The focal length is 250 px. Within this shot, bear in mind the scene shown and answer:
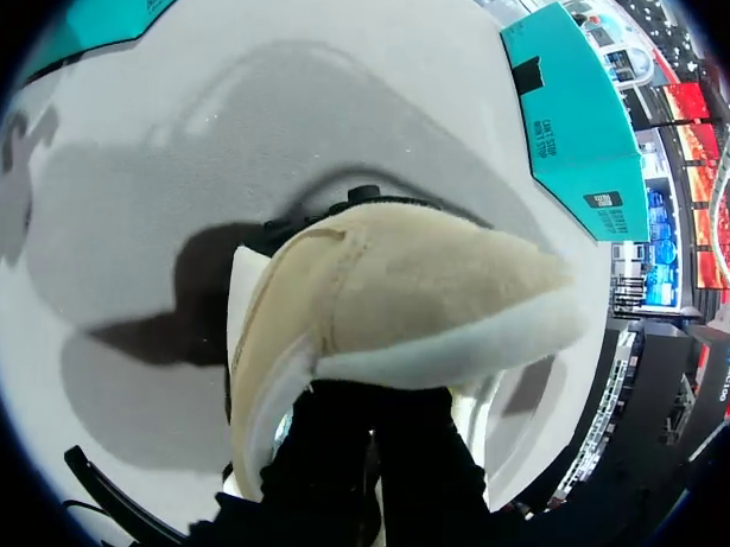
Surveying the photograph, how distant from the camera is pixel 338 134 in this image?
0.13 metres

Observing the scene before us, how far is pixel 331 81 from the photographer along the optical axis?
0.13 metres

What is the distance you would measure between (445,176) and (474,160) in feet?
0.14

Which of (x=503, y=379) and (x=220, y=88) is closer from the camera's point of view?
(x=220, y=88)

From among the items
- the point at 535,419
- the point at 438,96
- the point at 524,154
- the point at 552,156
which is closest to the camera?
the point at 438,96

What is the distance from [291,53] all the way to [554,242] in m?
0.34

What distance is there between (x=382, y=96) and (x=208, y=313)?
17.4cm

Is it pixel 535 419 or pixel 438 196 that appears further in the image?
pixel 535 419

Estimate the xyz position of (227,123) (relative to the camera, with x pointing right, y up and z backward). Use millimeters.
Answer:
(-77, 81, -105)

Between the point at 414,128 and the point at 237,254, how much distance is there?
0.14 meters

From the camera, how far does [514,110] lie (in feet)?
0.71

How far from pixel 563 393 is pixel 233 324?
1.738 feet

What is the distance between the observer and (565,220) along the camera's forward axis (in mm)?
275

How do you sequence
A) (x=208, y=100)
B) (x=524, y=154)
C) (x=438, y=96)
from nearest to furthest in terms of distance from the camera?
(x=208, y=100)
(x=438, y=96)
(x=524, y=154)

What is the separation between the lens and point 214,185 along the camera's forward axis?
0.11m

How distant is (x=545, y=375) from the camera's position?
0.877 ft

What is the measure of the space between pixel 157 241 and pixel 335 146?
0.369 ft

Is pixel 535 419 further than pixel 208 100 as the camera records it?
Yes

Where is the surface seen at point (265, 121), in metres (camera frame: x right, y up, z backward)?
(-0.057, 0.084, -0.114)

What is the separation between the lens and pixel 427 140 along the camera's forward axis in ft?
0.53

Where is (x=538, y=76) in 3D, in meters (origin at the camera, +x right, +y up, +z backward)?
(0.221, 0.250, -0.187)

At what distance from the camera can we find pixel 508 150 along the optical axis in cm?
20.7

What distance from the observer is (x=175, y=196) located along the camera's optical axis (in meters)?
0.10
